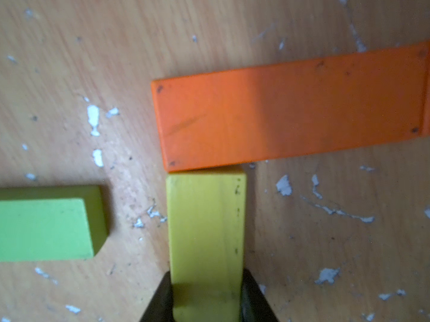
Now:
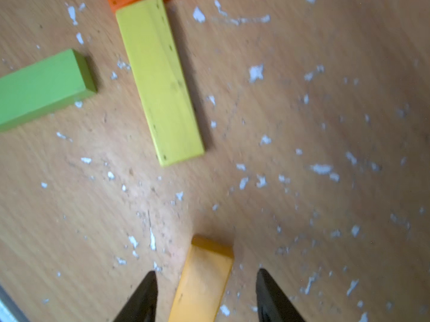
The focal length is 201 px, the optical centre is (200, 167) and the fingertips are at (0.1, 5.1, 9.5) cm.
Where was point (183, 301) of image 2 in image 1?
out of view
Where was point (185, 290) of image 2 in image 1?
out of view
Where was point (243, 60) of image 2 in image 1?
[318, 257]
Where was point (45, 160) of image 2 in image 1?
[12, 294]
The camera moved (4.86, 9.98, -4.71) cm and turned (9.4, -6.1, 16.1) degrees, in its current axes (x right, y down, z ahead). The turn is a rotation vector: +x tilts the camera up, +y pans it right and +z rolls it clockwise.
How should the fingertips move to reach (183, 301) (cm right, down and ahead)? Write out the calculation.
Match in image 1: out of view, so can't triangulate
Estimated depth ≈ 12.6 cm
Right of the camera ≈ -1.1 cm
Down from the camera ≈ 7.9 cm
Offset = (right, down, depth) - fingertips = (-1.1, 7.9, 12.6) - (0.1, 5.1, 9.5) = (-1.2, 2.8, 3.1) cm
If I closed now, would that point be between the fingertips? no
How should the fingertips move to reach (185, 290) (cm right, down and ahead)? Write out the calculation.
Match in image 1: out of view, so can't triangulate
Estimated depth ≈ 12.6 cm
Right of the camera ≈ -0.9 cm
Down from the camera ≈ 7.2 cm
Offset = (right, down, depth) - fingertips = (-0.9, 7.2, 12.6) - (0.1, 5.1, 9.5) = (-1.0, 2.1, 3.1) cm
If I closed now, would that point be between the fingertips? no
